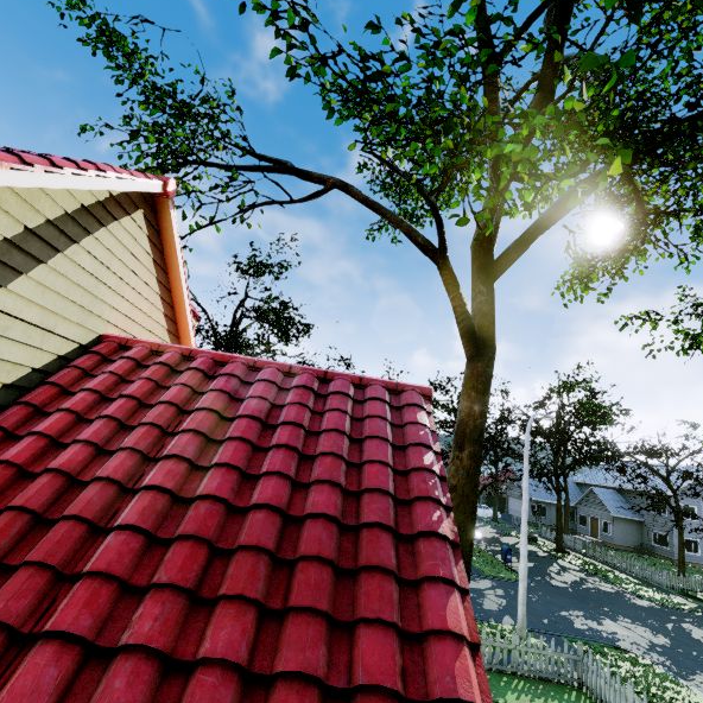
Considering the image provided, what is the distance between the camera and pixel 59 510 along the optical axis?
345 cm

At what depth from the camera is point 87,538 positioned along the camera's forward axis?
10.7 feet

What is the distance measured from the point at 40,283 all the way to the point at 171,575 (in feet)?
12.8

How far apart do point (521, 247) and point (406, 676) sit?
12.1 m

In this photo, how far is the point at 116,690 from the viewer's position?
2423 mm

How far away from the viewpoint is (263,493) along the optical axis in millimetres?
3868

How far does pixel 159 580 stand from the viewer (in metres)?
3.02

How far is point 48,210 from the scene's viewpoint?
177 inches

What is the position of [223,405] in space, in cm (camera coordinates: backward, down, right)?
(-498, 71, -169)

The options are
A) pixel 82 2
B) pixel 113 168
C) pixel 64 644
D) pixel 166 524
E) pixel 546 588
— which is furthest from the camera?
pixel 546 588

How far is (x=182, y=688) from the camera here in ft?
8.40

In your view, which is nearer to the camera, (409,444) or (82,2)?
(409,444)

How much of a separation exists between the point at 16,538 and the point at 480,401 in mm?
10833

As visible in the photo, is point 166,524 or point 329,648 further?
point 166,524

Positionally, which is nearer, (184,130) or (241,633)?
(241,633)

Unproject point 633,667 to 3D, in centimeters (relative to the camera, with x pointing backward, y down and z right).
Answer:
(-1376, 1099, 979)

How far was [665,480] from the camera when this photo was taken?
32423mm

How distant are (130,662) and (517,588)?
2393 cm

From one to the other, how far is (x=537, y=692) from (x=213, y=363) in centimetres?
1290

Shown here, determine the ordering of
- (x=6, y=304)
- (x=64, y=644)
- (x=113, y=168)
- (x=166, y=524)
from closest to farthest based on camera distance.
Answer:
1. (x=64, y=644)
2. (x=166, y=524)
3. (x=6, y=304)
4. (x=113, y=168)

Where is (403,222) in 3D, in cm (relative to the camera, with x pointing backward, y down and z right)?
(-1337, -456, 181)

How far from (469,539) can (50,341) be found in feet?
34.6

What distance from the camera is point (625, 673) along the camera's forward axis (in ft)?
42.9
